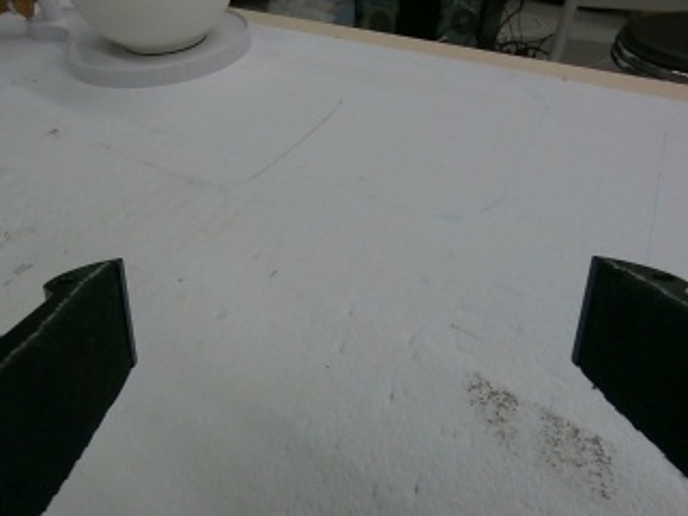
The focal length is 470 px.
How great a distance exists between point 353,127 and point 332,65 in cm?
10.6

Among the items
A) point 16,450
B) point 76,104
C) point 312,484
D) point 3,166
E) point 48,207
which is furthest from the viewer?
point 76,104

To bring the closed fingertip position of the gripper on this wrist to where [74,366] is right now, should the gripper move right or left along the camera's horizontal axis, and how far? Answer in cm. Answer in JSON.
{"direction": "left", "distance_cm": 4.2}

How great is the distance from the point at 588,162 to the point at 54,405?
0.299m

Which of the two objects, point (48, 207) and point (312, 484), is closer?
point (312, 484)

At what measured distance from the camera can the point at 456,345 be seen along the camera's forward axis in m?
0.193

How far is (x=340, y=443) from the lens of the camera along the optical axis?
0.162 metres

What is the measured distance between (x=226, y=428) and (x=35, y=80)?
1.243ft

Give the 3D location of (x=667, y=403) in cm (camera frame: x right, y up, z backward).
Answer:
(5.0, -2.2, -7.6)

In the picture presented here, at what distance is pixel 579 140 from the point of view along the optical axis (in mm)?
304

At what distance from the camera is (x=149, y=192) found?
0.868 ft

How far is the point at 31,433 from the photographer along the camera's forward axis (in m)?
0.060

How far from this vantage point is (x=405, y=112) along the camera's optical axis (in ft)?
1.088

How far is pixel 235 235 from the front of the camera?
0.239 meters

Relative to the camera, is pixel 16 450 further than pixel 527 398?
No

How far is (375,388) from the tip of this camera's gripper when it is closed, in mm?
79

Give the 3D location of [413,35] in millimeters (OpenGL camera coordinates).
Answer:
(236, 763, -1623)

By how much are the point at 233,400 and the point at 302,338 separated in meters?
0.038

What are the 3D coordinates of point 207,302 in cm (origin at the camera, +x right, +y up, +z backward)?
(-6.2, -2.0, -20.6)

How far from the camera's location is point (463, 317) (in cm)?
20.3

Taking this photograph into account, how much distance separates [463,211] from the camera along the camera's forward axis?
253 millimetres

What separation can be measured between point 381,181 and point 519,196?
0.246 feet

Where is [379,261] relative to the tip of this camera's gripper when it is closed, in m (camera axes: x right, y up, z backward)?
(0.018, 0.005, -0.113)

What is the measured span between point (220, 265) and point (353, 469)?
0.372 feet

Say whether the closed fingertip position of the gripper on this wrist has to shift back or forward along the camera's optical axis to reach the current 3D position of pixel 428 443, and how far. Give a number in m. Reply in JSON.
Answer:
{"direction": "forward", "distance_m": 0.051}

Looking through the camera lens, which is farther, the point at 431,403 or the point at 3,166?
the point at 3,166

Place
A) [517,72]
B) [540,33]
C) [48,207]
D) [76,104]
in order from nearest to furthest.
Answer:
1. [48,207]
2. [76,104]
3. [517,72]
4. [540,33]
